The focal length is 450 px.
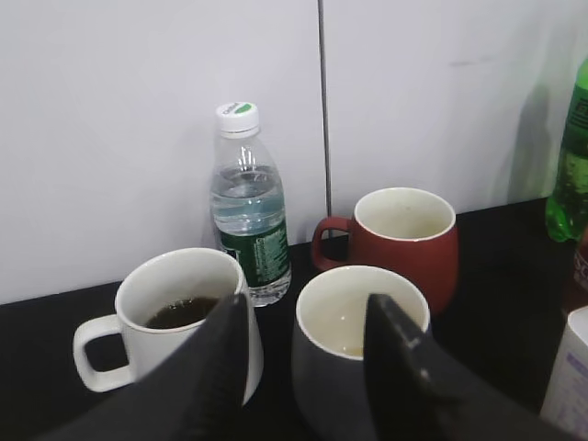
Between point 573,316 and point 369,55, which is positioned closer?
point 573,316

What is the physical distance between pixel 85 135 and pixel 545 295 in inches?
15.50

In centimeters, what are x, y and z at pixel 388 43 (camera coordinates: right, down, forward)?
(7.9, -13.6, 38.1)

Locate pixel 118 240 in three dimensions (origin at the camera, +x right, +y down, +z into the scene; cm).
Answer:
(-16.2, 3.2, 41.9)

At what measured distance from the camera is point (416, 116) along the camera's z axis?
0.420 metres

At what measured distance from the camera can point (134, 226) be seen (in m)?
0.416

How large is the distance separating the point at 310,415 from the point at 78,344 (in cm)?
15.0

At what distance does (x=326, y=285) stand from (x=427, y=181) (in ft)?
0.710

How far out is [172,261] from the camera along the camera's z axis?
0.304m

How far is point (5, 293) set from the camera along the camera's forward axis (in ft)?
1.378

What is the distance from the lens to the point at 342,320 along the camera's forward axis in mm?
297

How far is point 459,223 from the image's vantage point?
18.23 inches

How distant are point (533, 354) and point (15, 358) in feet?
1.273

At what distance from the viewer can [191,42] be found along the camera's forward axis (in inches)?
13.69

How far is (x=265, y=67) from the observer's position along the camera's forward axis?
369 millimetres

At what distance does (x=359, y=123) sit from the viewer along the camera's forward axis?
411 mm

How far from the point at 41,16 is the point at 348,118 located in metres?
0.248

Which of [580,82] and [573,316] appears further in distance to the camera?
[580,82]

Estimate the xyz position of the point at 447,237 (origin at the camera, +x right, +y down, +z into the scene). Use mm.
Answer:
(110, 23, 325)

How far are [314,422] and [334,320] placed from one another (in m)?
0.061
